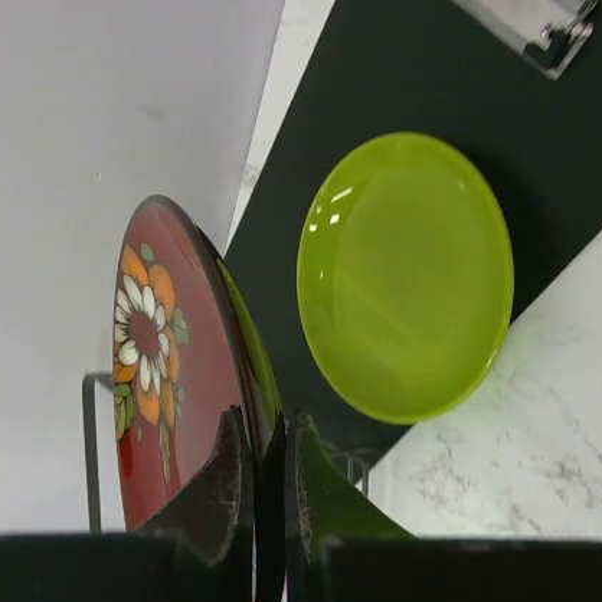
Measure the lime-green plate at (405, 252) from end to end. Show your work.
Actual span ≈ 14.8 cm
Edge pixels: (404, 133), (404, 422)
Apparent span = 422 - 133 = 289 px
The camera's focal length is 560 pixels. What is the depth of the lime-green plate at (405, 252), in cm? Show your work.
Depth = focal length * actual span / apparent span = 560 * 14.8 / 289 = 28.7 cm
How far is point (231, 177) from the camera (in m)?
0.434
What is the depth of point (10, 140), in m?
0.338
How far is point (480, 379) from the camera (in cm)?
26.0
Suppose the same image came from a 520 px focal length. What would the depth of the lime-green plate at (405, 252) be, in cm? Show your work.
Depth = focal length * actual span / apparent span = 520 * 14.8 / 289 = 26.6 cm
